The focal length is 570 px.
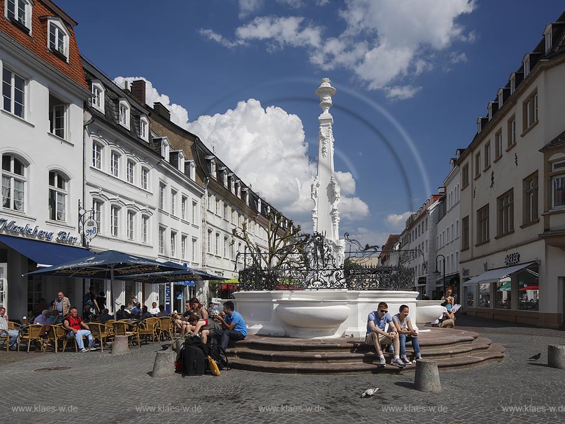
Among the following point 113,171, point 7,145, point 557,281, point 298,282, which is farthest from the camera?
point 113,171

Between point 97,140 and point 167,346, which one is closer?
point 167,346

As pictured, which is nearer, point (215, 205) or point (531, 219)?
point (531, 219)

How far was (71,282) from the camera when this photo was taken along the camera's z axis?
23240 millimetres

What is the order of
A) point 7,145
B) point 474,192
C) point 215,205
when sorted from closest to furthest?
1. point 7,145
2. point 474,192
3. point 215,205

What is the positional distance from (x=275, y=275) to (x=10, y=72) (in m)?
11.9

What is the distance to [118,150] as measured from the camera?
2719 cm

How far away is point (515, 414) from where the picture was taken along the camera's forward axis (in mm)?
7308

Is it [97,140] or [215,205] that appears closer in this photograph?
[97,140]

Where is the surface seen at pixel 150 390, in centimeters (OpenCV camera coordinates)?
(-208, 282, 903)

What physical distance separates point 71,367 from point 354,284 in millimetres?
6439

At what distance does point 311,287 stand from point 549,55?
1637 centimetres

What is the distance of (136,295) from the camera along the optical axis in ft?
98.5

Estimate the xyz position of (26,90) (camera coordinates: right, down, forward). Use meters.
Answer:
(-8.89, -4.20, 19.96)

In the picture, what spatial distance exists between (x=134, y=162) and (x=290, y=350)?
67.2ft

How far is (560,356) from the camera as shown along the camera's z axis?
11.1 meters

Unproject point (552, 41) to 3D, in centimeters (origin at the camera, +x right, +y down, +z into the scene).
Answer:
(1196, -753, 2503)

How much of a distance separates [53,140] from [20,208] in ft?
10.8

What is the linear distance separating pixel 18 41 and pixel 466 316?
1150 inches

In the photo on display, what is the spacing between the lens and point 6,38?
18259mm

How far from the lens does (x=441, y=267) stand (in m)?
53.6

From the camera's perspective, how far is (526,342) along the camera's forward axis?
16.8 meters

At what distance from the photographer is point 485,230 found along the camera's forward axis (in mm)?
35065
